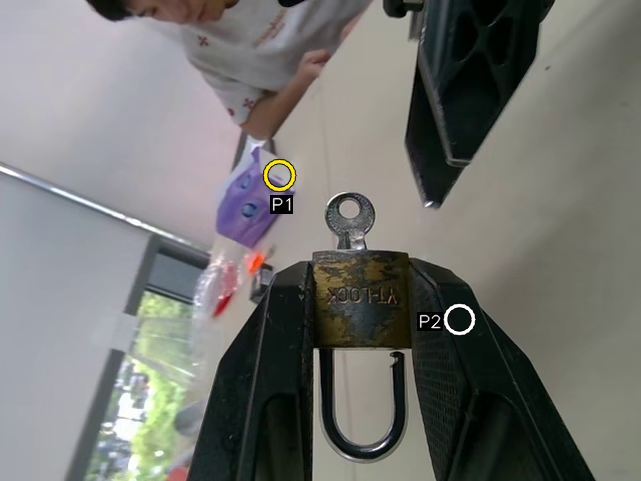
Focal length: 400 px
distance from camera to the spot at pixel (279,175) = 55.0 cm
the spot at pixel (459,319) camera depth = 6.9 cm
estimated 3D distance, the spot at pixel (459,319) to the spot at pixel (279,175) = 49.9 cm
